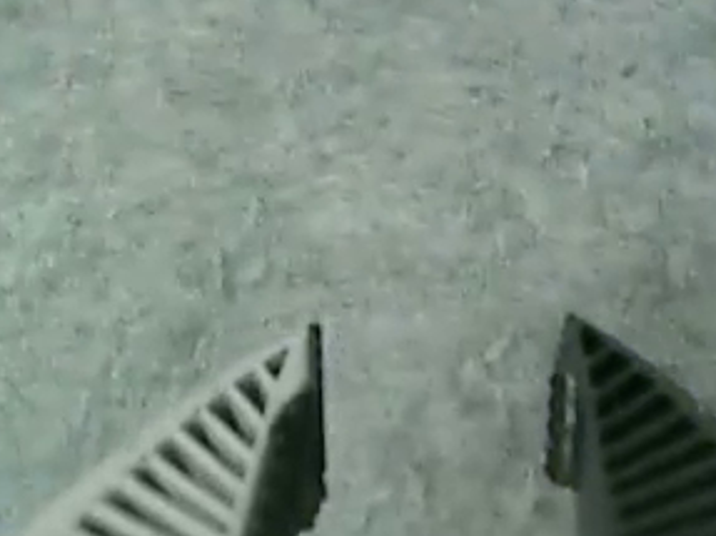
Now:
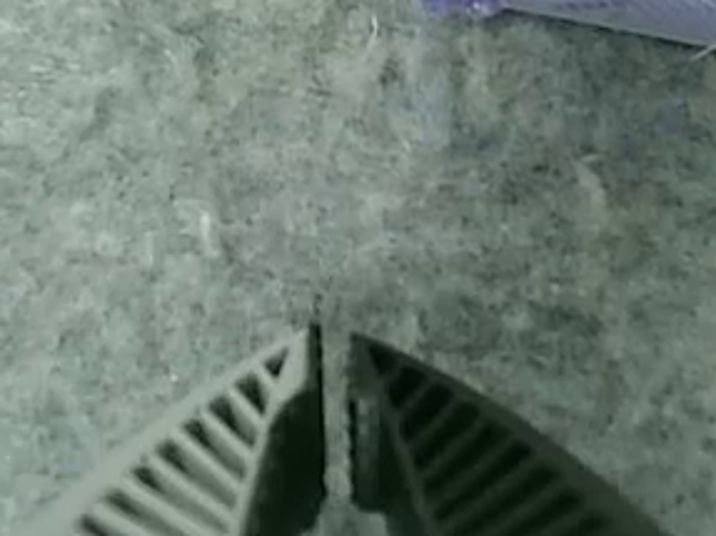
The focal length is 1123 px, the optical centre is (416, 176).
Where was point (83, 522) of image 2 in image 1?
on the gripper
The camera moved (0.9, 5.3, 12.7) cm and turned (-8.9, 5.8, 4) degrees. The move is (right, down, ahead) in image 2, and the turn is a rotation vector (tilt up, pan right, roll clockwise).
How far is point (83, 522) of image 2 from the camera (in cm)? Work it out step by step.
Match in image 1: it moves with the camera, so can't triangulate
Depth: about 9.7 cm
